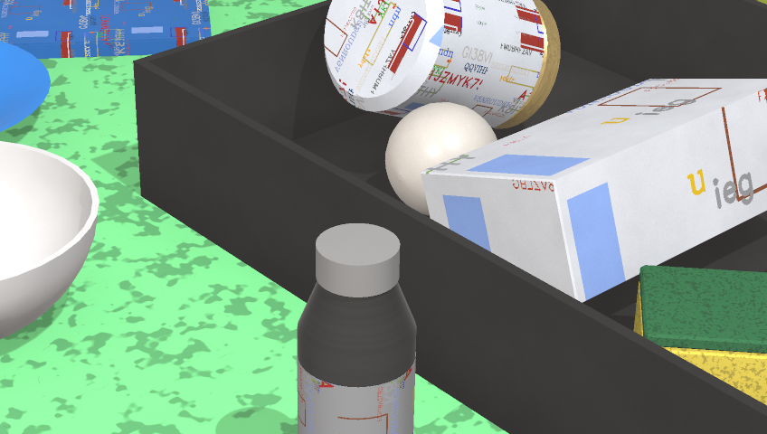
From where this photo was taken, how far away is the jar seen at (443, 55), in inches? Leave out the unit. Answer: 33
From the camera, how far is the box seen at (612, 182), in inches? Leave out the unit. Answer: 30
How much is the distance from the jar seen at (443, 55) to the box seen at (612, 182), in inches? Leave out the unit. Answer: 5
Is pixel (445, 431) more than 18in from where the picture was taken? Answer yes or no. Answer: yes
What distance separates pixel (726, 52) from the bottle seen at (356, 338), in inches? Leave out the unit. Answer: 16
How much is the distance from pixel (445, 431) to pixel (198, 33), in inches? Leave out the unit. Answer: 16
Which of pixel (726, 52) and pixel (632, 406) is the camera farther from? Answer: pixel (726, 52)
